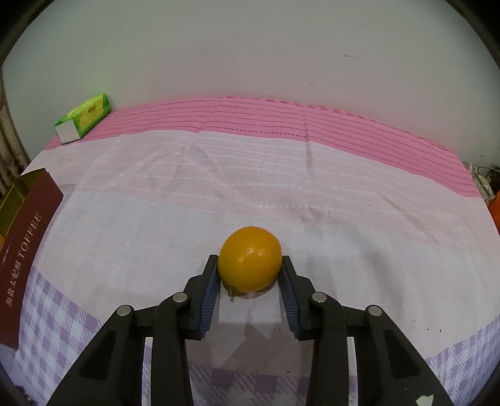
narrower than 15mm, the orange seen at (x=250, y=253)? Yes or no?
No.

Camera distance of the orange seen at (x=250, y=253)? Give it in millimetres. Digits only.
99

